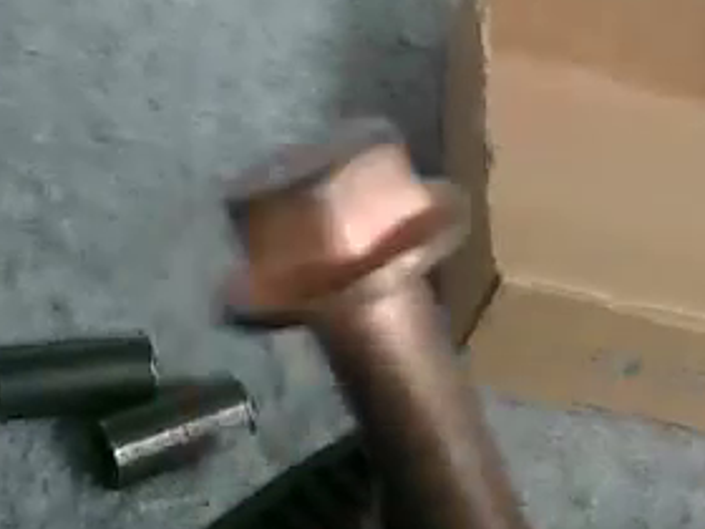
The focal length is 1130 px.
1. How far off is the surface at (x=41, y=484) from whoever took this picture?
26.4 cm
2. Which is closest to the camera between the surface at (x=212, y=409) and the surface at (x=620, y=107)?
the surface at (x=212, y=409)
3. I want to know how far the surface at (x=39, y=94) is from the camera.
33.6 cm
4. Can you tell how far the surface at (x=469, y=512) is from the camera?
10.5 cm
